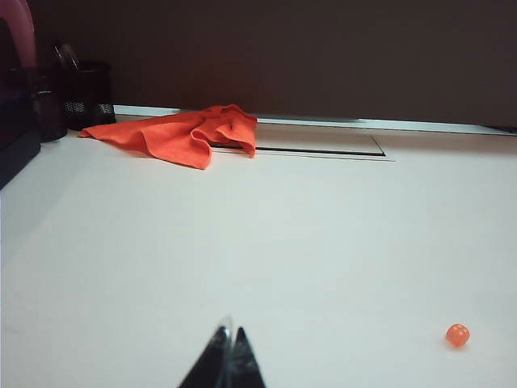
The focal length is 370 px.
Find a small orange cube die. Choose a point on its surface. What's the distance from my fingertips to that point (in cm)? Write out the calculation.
Where the fingertips would meet: pixel (229, 342), depth: about 9.5 cm
Small orange cube die: pixel (458, 335), depth: about 27.4 cm
Forward = object depth - fingertip depth = 27.4 - 9.5 = 17.9 cm
Right of the fingertips: about 15.3 cm
Down from the fingertips: about 6.6 cm
Straight-line distance = sqrt(forward^2 + right^2 + down^2) = sqrt(17.9^2 + 15.3^2 + 6.6^2) = 24.5 cm
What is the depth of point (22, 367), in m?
0.243
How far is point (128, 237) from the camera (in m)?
0.372
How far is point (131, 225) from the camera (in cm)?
39.0
